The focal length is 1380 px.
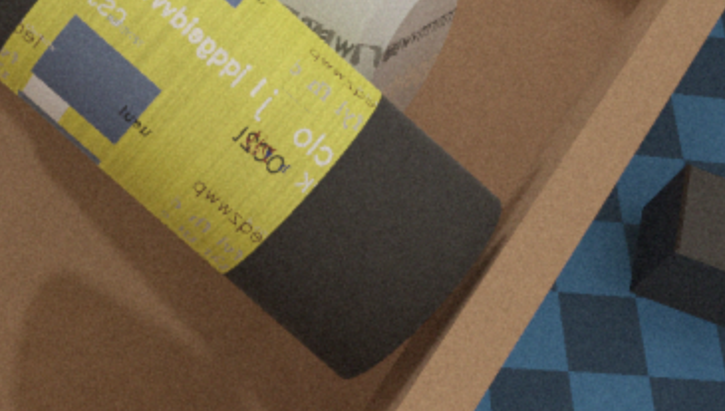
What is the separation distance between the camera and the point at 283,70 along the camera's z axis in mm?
318

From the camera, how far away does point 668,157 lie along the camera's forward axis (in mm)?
500

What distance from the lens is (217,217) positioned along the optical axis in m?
0.321

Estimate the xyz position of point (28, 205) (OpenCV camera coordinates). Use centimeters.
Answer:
(-10.3, 0.0, 41.9)

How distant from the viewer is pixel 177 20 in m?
0.310

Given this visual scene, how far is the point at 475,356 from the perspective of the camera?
305 millimetres

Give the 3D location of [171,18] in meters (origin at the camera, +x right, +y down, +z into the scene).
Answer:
(-0.043, -0.042, 0.310)

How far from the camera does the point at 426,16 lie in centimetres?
40.0

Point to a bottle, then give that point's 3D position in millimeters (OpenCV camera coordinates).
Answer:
(124, 26), at (-54, -40, 308)

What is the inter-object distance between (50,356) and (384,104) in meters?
0.134

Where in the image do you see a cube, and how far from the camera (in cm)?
(708, 247), 44.5 cm

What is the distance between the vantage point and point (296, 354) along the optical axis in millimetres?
422

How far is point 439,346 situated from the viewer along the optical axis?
30.4 cm
